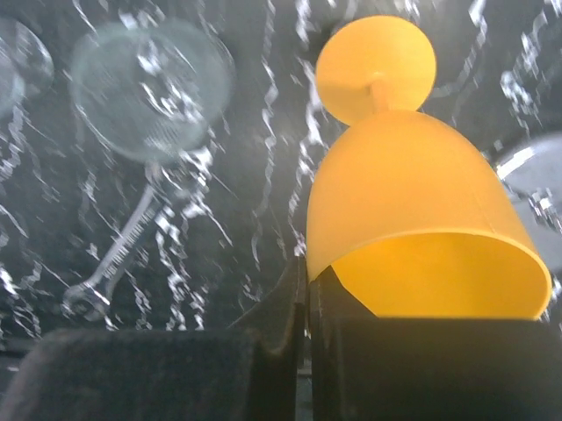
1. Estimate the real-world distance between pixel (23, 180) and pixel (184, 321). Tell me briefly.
Best guess: 205 millimeters.
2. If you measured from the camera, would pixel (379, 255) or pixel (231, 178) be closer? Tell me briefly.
The closer one is pixel (379, 255).
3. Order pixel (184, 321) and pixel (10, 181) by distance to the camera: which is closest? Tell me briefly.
Closer: pixel (10, 181)
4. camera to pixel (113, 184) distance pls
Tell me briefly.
Estimated at 351 millimeters.
